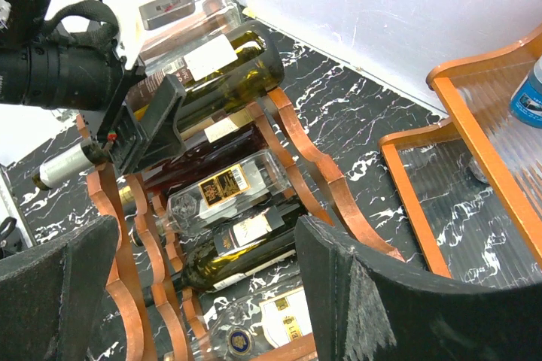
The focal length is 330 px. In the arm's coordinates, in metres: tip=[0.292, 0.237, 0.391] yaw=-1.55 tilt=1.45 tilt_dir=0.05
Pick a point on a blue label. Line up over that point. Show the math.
Blue label: at (525, 104)
Going straight down, the gripper lands at: (274, 326)
Error right in the picture ~ 0.309 m
Error up in the picture ~ 0.198 m
Picture right, in the arm's axes = (cos(yaw), sin(yaw)) = (cos(-1.55), sin(-1.55)) = (0.021, -1.000)
Picture up, in the arm's axes = (-sin(yaw), cos(yaw)) = (1.000, 0.021)
Move = error right * picture right + error up * picture up = 0.309 * (0.021, -1.000) + 0.198 * (1.000, 0.021) = (0.204, -0.305) m
Goal = tip + move = (0.292, 0.237) + (0.204, -0.305) = (0.496, -0.068) m
Length of the move = sqrt(0.204**2 + (-0.305)**2) = 0.367 m
Lined up before the move (within 0.02 m)? 0.367 >= 0.02, so no
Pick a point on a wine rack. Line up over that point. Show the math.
Wine rack: at (273, 107)
Going straight down, the gripper lands at: (274, 326)
Error right in the picture ~ 0.036 m
Error up in the picture ~ 0.181 m
Picture right, in the arm's axes = (cos(yaw), sin(yaw)) = (cos(-1.55), sin(-1.55)) = (0.021, -1.000)
Picture up, in the arm's axes = (-sin(yaw), cos(yaw)) = (1.000, 0.021)
Move = error right * picture right + error up * picture up = 0.036 * (0.021, -1.000) + 0.181 * (1.000, 0.021) = (0.182, -0.032) m
Goal = tip + move = (0.292, 0.237) + (0.182, -0.032) = (0.474, 0.205) m
Length of the move = sqrt(0.182**2 + (-0.032)**2) = 0.185 m
Lined up before the move (within 0.02 m)? 0.185 >= 0.02, so no
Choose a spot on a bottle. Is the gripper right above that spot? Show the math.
Bottle: at (229, 71)
Going straight down, the gripper lands at: (274, 326)
Error right in the picture ~ 0.000 m
Error up in the picture ~ 0.190 m
Picture right, in the arm's axes = (cos(yaw), sin(yaw)) = (cos(-1.55), sin(-1.55)) = (0.021, -1.000)
Picture up, in the arm's axes = (-sin(yaw), cos(yaw)) = (1.000, 0.021)
Move = error right * picture right + error up * picture up = 0.000 * (0.021, -1.000) + 0.190 * (1.000, 0.021) = (0.190, 0.004) m
Goal = tip + move = (0.292, 0.237) + (0.190, 0.004) = (0.482, 0.241) m
Length of the move = sqrt(0.190**2 + 0.004**2) = 0.190 m
Lined up (within 0.02 m)? 0.190 >= 0.02, so no
